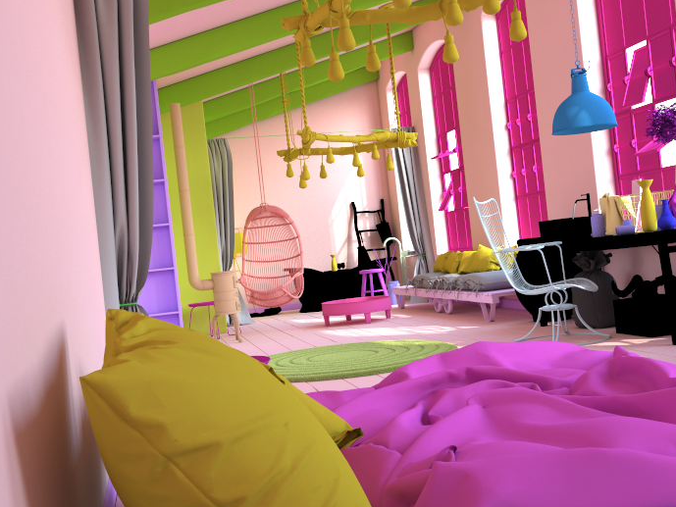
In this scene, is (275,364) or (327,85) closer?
(275,364)

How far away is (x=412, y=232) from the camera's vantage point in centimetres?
1353

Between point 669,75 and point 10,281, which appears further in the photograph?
point 669,75

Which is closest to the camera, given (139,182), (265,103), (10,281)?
(10,281)

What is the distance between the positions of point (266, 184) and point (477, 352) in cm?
1179

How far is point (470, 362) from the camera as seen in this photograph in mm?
3338

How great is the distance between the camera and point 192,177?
11.4 meters

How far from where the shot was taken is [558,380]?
289 centimetres

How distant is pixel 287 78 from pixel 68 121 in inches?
379

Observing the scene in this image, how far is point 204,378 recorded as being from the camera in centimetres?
162

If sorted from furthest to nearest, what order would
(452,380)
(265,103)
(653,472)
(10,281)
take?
(265,103), (452,380), (653,472), (10,281)

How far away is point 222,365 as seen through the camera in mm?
1748

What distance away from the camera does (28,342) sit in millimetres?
1731

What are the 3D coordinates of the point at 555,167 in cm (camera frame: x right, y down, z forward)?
(227, -90, 913)

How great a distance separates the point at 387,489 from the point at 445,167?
11.2 m

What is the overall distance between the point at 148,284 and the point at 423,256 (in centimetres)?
534

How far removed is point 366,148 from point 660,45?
4.24m

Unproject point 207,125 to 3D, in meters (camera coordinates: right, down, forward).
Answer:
(-2.18, -2.15, 14.54)

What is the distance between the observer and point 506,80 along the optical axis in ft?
34.8

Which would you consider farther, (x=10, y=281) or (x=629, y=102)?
(x=629, y=102)

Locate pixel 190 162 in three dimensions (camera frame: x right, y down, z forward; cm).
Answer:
(-194, -120, 1142)

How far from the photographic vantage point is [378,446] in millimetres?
2326

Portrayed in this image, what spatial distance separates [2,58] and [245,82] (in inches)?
355
